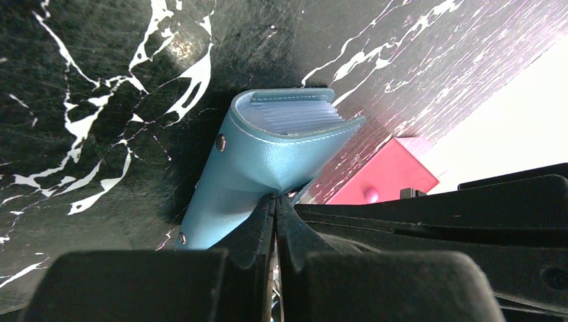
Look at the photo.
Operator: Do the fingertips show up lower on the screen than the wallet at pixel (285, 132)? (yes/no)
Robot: yes
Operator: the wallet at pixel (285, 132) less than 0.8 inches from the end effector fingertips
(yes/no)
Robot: no
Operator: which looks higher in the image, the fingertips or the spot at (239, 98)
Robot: the spot at (239, 98)
